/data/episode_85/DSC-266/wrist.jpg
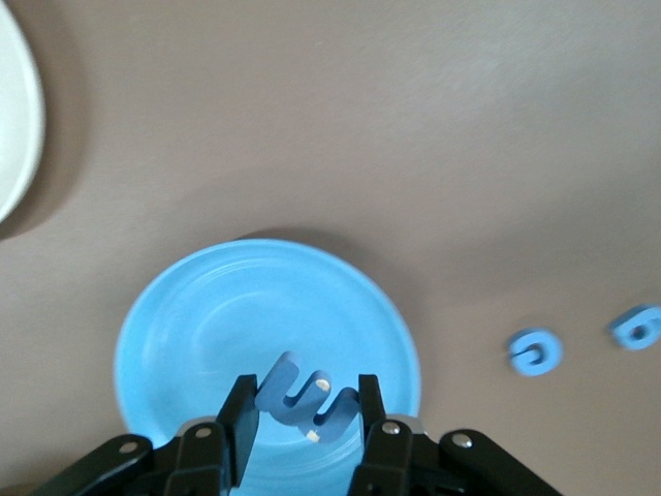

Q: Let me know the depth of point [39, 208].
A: approx. 10.6 inches
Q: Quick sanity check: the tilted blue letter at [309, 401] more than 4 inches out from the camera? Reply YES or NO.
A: YES
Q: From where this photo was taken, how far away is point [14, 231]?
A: approx. 10.7 inches
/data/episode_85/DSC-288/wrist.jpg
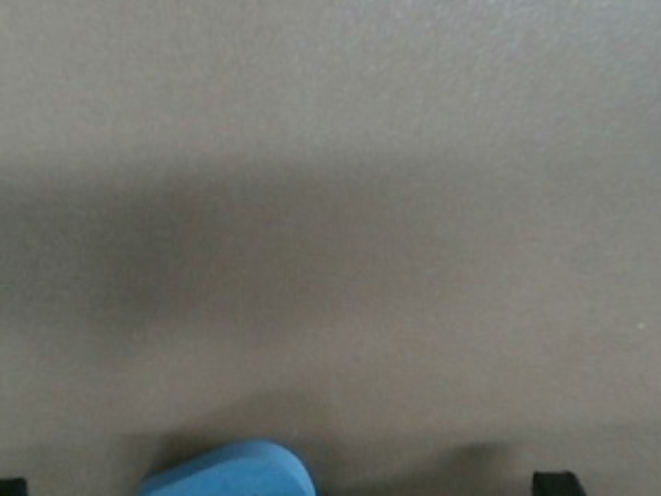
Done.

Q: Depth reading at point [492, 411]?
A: approx. 6.5 inches
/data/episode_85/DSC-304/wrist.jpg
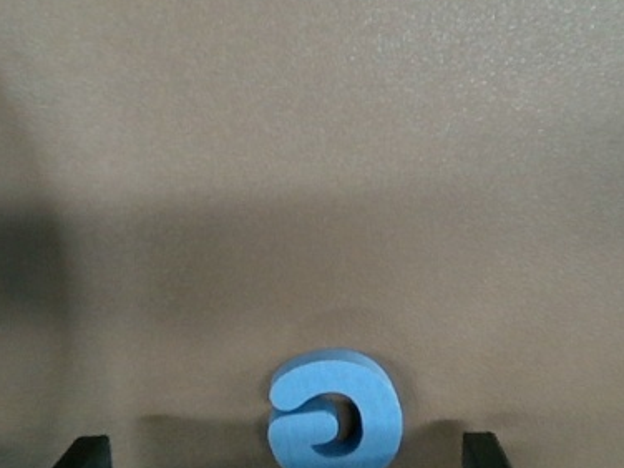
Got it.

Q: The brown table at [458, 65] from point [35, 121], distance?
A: approx. 3.8 inches
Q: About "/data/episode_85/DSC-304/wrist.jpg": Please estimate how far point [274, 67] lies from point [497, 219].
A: approx. 2.4 inches
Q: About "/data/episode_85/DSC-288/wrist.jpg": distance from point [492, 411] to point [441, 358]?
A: approx. 0.6 inches
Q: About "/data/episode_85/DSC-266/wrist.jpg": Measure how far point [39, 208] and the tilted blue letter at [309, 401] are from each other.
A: approx. 9.5 inches
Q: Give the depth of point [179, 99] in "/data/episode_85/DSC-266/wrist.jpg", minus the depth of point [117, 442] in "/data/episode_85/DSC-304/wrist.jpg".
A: 3.6 inches
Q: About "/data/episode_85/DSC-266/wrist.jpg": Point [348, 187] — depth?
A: approx. 10.1 inches
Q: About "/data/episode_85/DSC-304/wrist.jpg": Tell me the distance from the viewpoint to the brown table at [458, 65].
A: approx. 5.6 inches
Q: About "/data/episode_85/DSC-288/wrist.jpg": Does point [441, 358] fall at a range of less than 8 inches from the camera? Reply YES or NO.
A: YES
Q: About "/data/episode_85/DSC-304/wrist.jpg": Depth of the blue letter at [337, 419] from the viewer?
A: approx. 6.0 inches
